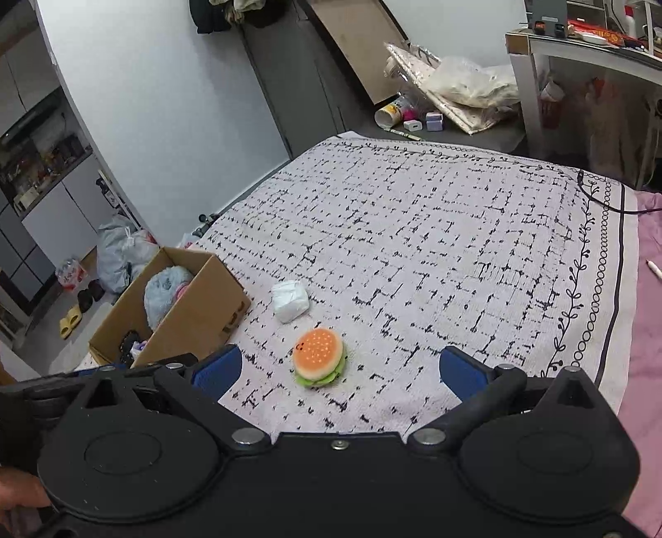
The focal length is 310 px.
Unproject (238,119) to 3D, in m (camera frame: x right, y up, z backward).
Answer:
(-0.544, 0.817, -1.447)

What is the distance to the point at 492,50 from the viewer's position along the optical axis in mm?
679

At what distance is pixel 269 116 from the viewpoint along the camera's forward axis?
1582 millimetres

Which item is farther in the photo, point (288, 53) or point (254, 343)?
point (288, 53)

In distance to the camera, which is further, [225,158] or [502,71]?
[225,158]

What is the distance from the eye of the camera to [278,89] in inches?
55.75

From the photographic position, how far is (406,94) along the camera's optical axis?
2.544ft

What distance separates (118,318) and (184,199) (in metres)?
1.200

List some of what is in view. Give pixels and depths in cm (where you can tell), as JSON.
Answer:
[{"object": "cardboard box", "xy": [199, 304], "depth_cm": 33.2}, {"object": "plush burger", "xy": [319, 357], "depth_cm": 28.1}, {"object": "desk", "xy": [579, 46]}, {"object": "pink sheet", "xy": [648, 331]}, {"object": "bedspread", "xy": [435, 232], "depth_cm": 39.6}, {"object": "white wrapped soft pack", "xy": [291, 301], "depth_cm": 35.3}]

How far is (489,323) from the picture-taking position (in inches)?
10.69

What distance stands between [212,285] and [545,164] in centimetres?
53.1

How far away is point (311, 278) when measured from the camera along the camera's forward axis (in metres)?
0.408

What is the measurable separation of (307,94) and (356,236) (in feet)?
4.053

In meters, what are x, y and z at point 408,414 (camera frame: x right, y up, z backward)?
(0.058, -0.120, -0.237)

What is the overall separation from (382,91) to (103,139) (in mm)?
1189

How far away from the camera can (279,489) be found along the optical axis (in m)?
0.042

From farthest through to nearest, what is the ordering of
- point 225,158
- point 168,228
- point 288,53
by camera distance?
point 225,158
point 168,228
point 288,53

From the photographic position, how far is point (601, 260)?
270 millimetres
